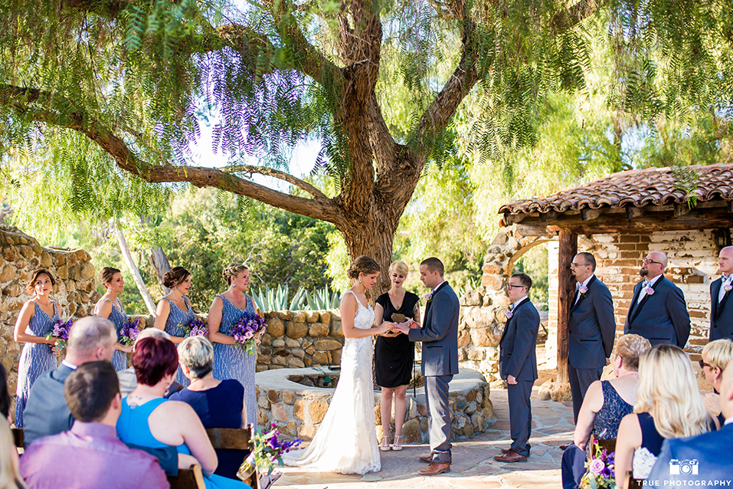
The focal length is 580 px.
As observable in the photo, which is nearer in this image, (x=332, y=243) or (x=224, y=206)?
(x=224, y=206)

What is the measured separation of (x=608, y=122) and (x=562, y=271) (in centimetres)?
695

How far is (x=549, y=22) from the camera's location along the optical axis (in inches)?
160

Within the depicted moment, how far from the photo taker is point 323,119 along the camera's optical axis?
15.0ft

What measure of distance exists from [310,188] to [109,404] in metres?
4.33

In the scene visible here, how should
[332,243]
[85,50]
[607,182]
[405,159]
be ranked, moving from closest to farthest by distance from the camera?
[85,50]
[405,159]
[607,182]
[332,243]

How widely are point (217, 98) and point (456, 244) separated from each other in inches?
487

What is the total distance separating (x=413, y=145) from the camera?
17.3 ft

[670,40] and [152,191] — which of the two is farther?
[152,191]

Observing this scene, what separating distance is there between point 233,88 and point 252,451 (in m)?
2.40

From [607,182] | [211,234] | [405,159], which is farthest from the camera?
[211,234]

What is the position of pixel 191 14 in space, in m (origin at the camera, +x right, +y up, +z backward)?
(-0.95, 1.26, -3.18)

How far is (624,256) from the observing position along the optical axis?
926 cm

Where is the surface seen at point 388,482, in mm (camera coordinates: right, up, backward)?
(177, -1899, -4641)

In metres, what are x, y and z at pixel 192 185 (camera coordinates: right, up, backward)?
(-1.87, 0.63, -6.25)

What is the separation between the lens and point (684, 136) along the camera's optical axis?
158 inches

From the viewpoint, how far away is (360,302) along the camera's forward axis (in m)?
5.11

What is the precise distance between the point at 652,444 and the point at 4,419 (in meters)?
2.53

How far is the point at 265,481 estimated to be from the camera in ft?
11.1

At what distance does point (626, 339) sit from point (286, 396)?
3.94m

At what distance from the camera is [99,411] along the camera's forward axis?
84.1 inches

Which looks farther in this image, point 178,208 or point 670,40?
point 178,208

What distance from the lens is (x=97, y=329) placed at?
9.63 feet
